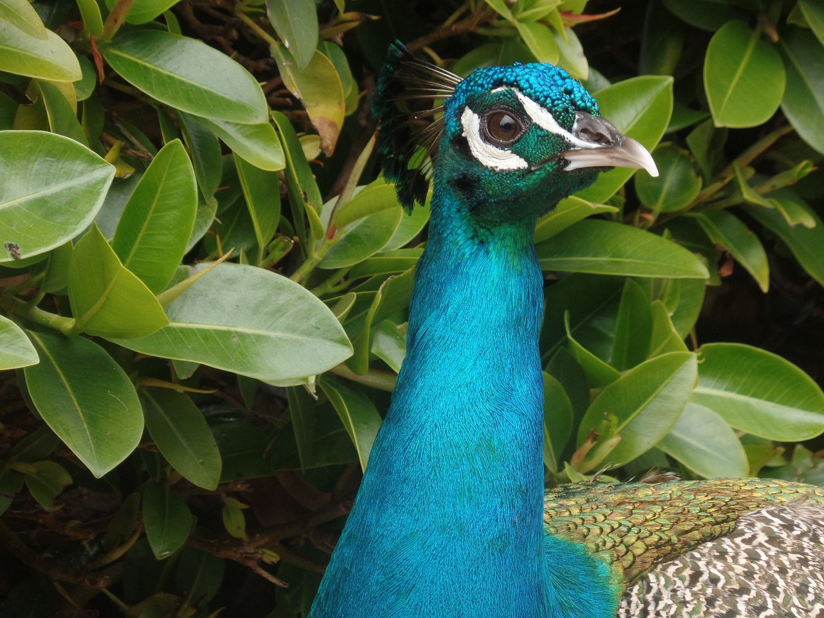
Let's figure out how wide the large green leaf at pixel <249, 326> is. Reply in plain English. Answer: Around 3.8 cm, I'd say.
Actual length of the large green leaf at pixel <249, 326>, please. Reply in plain English. Answer: My estimate is 8.2 cm.
